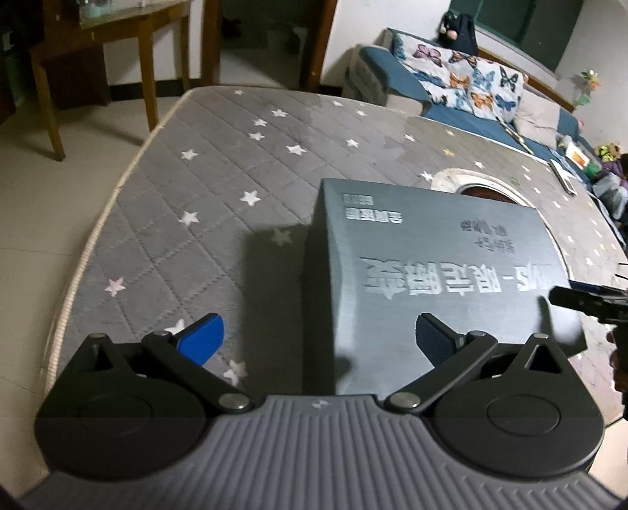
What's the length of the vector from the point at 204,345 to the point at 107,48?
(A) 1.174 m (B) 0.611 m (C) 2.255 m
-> C
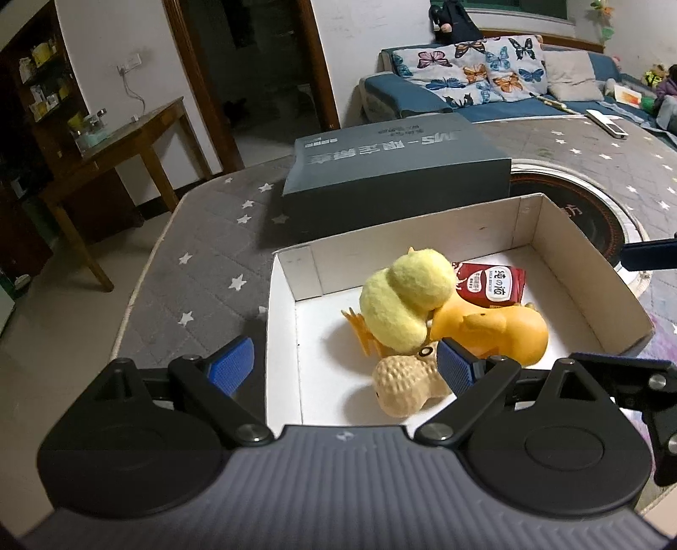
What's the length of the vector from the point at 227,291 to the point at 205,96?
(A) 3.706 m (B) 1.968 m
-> B
